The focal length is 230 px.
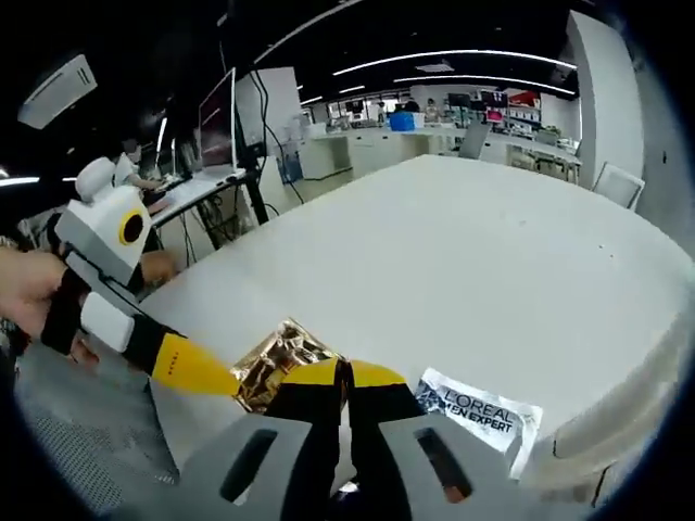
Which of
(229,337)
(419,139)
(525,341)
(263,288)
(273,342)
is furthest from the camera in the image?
(419,139)

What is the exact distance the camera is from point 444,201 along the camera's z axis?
1.487 feet

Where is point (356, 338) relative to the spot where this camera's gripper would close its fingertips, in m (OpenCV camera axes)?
(0.000, 0.020, 0.085)

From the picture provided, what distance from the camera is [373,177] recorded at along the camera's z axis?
0.677 metres

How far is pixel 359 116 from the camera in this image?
4.491m

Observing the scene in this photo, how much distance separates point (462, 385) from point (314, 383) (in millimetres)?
136

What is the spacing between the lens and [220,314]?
0.266 meters

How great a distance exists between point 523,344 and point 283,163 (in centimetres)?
393.4

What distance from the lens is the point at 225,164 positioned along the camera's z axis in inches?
17.09

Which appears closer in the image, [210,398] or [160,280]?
[210,398]

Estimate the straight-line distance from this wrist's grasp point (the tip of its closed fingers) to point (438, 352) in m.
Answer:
0.094

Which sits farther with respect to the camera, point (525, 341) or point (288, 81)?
point (288, 81)

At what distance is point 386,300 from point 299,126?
3.729 metres

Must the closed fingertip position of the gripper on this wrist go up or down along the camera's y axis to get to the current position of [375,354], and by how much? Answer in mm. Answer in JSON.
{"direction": "down", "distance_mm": 30}

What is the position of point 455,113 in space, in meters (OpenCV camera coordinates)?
(2.357, -3.147, 3.734)

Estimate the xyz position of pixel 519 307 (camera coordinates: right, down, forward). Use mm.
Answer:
(193, 53, 195)

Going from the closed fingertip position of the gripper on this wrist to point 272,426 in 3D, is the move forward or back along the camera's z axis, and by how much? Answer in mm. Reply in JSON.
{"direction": "back", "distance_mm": 76}

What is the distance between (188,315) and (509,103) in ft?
16.820

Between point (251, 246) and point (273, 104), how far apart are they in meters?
4.033

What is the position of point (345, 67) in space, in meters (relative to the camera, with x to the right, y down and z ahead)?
(0.011, -4.214, 3.686)

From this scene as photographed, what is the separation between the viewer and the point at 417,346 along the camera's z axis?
0.191 m

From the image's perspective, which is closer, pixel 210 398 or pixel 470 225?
pixel 210 398

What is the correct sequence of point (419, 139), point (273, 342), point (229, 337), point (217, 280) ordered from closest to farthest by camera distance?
point (273, 342)
point (229, 337)
point (217, 280)
point (419, 139)

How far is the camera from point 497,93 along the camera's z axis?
270.7cm

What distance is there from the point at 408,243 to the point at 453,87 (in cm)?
549.5

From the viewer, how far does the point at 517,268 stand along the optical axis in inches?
9.66

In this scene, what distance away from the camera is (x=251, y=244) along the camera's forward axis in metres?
0.421
